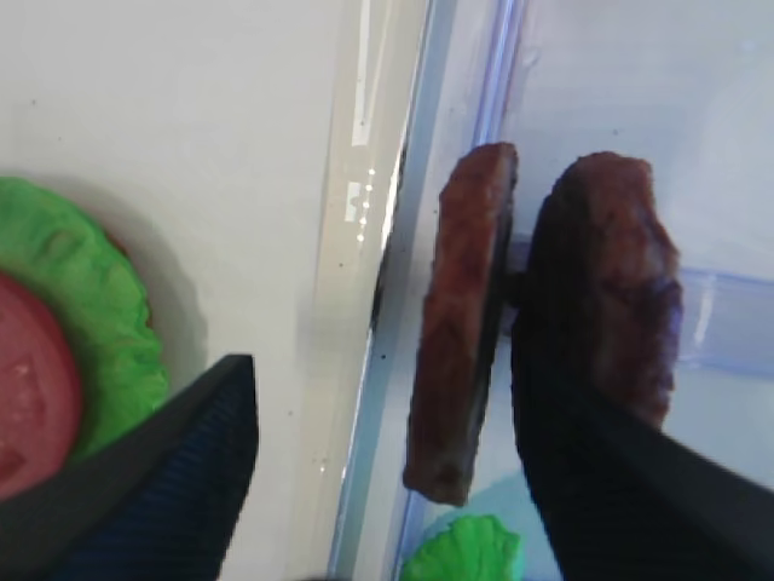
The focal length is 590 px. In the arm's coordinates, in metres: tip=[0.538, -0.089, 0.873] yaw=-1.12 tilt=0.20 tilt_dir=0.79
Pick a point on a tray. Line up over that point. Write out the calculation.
Tray: at (732, 322)
Going straight down, the gripper lands at: (403, 296)
Gap right in the picture ~ 0.114 m
Gap up in the picture ~ -0.008 m
Picture right, in the arm's axes = (cos(yaw), sin(yaw)) = (cos(-1.12), sin(-1.12)) = (0.436, -0.900)
Picture up, in the arm's axes = (-sin(yaw), cos(yaw)) = (0.900, 0.436)
Move = gap right * picture right + gap up * picture up = 0.114 * (0.436, -0.900) + (-0.008) * (0.900, 0.436) = (0.043, -0.106) m
New position = tip + move = (0.538, -0.089) + (0.043, -0.106) = (0.581, -0.195) m
Length of the move = sqrt(0.043**2 + (-0.106)**2) = 0.114 m
Lined up to begin with (within 0.02 m)? 0.114 >= 0.02, so no
